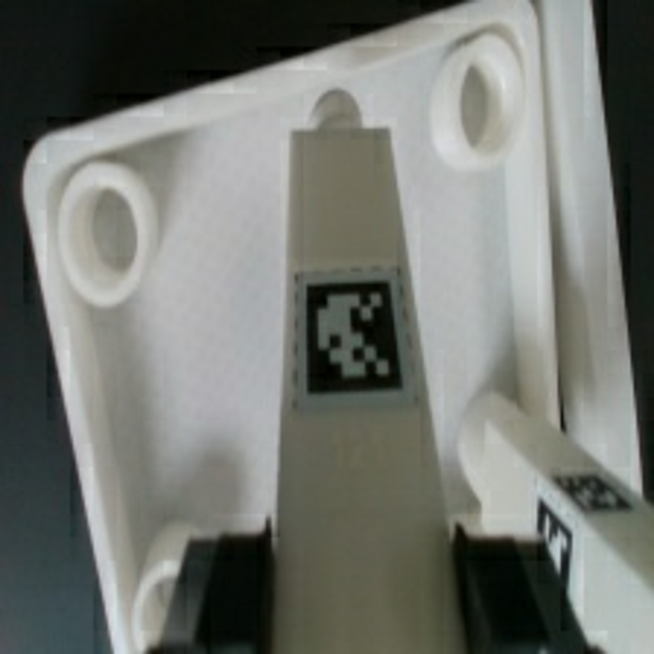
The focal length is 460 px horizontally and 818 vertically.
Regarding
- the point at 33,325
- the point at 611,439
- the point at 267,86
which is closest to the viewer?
the point at 267,86

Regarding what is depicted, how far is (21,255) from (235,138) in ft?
0.322

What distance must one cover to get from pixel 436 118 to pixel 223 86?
9.9cm

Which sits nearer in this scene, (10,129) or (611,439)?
(10,129)

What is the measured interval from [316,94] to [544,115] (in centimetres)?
10.8

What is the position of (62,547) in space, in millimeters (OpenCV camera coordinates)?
(-129, 61, 222)

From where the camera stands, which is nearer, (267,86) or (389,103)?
(267,86)

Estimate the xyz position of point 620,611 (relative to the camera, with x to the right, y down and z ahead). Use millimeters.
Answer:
(89, 50, 142)

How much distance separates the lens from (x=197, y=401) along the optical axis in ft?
0.730

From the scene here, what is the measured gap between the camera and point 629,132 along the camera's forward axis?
0.245m

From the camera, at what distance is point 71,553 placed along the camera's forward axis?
0.733ft

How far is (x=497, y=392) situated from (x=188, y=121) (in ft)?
0.564

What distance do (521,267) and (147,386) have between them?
0.186 metres

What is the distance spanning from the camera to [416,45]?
20.4 centimetres

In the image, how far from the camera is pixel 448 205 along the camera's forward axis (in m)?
0.232

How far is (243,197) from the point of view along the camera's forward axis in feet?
0.707

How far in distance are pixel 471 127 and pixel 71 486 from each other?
21.4cm

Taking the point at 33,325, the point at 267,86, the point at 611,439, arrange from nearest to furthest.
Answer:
1. the point at 267,86
2. the point at 33,325
3. the point at 611,439

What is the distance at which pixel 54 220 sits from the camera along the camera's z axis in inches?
7.09

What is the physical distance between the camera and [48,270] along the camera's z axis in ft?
0.588

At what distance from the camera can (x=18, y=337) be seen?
0.209m

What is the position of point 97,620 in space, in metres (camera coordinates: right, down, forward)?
(-0.116, 0.083, 0.229)
